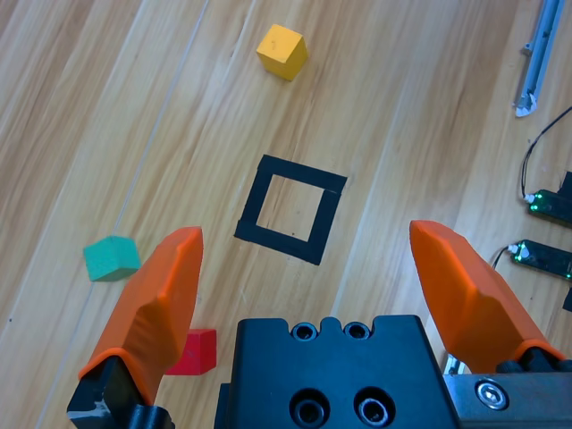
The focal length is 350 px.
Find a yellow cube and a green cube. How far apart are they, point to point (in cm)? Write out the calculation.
Yellow cube: pixel (282, 53), depth ≈ 39.0 cm
Green cube: pixel (112, 259), depth ≈ 38.6 cm
Offset in the image plane ≈ 29.7 cm
Depth offset = 39.0 - 38.6 = 0.4 cm
Total distance = √(offset in the image plane² + depth offset²) = √(29.7² + 0.4²) = 29.7 cm
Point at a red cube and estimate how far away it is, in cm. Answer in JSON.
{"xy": [197, 359], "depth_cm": 34.5}
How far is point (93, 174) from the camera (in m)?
0.461
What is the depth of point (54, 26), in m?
0.524
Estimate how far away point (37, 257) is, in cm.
45.7
